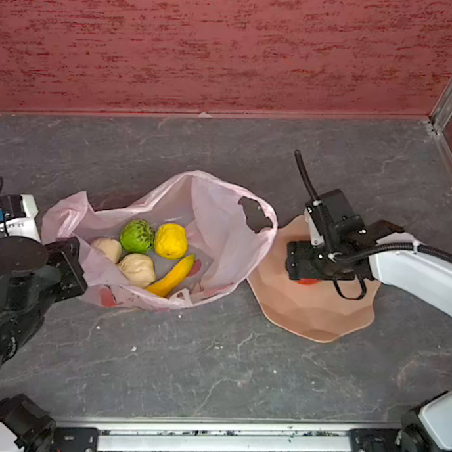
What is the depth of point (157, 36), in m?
1.076
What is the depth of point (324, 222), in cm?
73.1
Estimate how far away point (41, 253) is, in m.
0.487
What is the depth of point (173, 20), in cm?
104.5
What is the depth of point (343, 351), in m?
0.868
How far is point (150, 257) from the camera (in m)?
0.935
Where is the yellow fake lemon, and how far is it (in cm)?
(171, 239), 94.5 cm
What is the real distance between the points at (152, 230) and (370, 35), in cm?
65.7
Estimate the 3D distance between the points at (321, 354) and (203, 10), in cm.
72.4
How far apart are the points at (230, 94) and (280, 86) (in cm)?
12.7
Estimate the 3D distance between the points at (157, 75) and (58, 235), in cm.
61.0
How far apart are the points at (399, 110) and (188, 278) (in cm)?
74.9
